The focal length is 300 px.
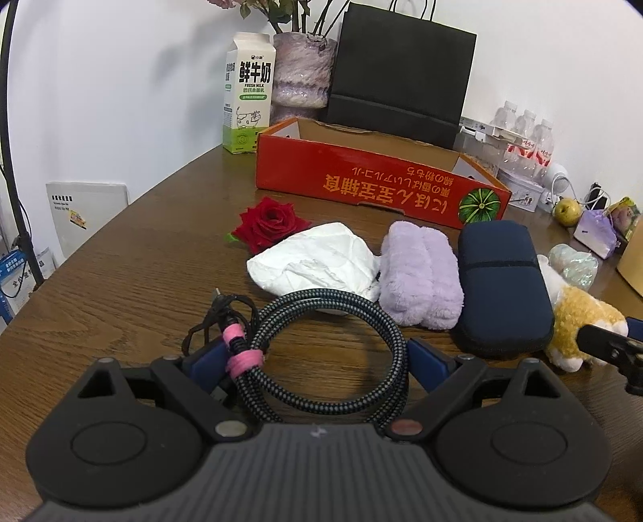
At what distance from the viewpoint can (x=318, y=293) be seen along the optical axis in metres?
0.165

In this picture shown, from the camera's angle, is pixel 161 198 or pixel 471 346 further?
pixel 161 198

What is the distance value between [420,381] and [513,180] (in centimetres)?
58.7

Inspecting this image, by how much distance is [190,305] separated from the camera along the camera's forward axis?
0.188 m

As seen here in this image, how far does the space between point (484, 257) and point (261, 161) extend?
267mm

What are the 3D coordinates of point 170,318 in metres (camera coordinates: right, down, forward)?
(-0.096, 0.032, 0.175)

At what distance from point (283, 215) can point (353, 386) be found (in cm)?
13.8

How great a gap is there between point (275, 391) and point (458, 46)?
609 mm

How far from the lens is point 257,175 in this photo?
35.5 cm

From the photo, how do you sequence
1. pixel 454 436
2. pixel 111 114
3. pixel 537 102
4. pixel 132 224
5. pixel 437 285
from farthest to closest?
pixel 111 114 > pixel 537 102 > pixel 132 224 > pixel 437 285 > pixel 454 436

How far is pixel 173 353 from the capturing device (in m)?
0.153

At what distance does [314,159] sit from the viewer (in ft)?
1.096

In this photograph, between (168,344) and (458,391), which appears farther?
(168,344)

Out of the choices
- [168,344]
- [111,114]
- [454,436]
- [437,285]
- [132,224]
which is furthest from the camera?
[111,114]

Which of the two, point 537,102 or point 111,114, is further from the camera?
point 111,114

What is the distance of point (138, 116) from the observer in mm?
609

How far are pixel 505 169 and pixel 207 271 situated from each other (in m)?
0.660

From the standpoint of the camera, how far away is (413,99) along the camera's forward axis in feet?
1.576

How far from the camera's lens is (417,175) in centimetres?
32.7

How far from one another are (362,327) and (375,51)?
1.659 feet

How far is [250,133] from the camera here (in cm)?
49.5

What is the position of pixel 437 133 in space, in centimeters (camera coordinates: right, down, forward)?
(22.5, -25.8, 50.5)

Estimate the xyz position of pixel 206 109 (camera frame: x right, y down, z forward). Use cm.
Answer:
(-27.1, -37.8, 60.8)
